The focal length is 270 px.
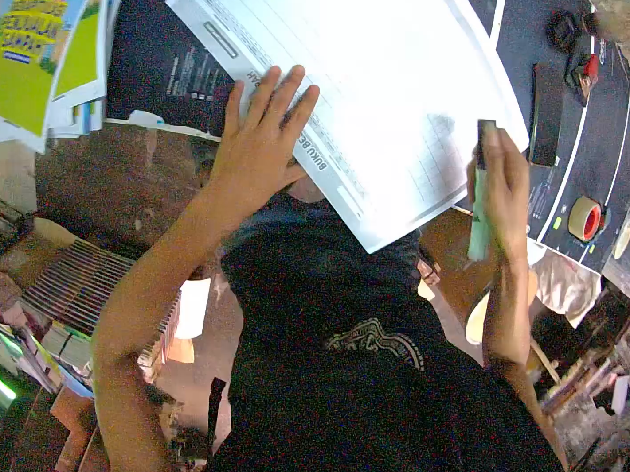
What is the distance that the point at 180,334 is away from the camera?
1599 millimetres

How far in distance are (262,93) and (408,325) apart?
0.35 metres

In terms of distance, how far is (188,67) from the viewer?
0.24 m

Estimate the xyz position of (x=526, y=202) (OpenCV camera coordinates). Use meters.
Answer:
(0.224, -0.032, 0.220)

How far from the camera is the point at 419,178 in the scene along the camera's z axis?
0.33 metres

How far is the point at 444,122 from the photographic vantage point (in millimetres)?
295

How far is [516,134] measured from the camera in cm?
30.7

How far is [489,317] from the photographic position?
0.978ft

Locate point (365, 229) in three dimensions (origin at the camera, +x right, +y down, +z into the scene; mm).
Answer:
(67, -9, 360)

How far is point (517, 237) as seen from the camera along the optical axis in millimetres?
221

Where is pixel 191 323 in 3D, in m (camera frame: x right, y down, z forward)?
(-0.759, 0.548, 1.493)

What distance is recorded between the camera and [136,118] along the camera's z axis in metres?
0.26

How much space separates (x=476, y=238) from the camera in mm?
294
